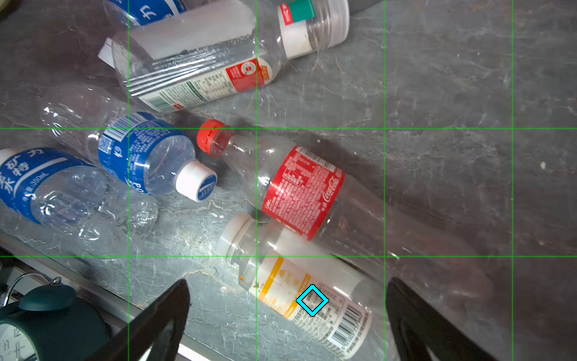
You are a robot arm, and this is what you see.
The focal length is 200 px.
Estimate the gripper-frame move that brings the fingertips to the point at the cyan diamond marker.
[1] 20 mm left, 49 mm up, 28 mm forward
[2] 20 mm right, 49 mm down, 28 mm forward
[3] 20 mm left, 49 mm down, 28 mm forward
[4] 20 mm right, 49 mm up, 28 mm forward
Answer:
2
